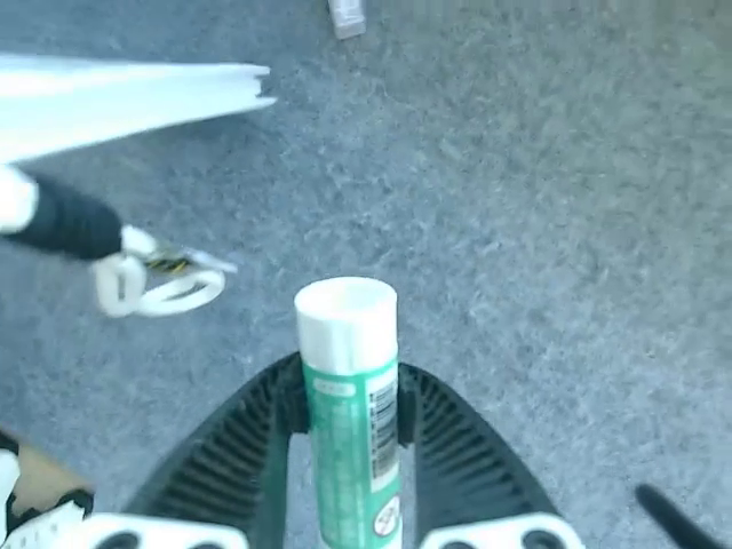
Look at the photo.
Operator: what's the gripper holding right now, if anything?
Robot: a green and white glue stick
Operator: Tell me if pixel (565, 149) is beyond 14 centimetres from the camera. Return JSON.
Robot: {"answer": true}
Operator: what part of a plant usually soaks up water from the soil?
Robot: the roots
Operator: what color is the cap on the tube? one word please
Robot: white
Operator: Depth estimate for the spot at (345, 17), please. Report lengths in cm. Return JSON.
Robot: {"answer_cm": 28.8}
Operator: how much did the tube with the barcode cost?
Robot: can't tell from the photo
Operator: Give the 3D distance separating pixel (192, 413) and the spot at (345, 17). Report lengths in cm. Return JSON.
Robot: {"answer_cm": 23.6}
